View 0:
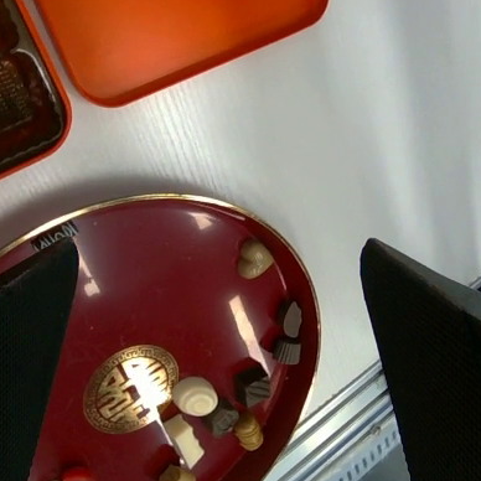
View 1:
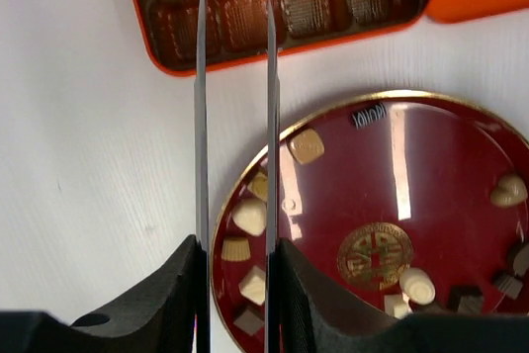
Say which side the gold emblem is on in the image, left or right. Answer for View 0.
Left
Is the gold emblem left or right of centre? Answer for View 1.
Right
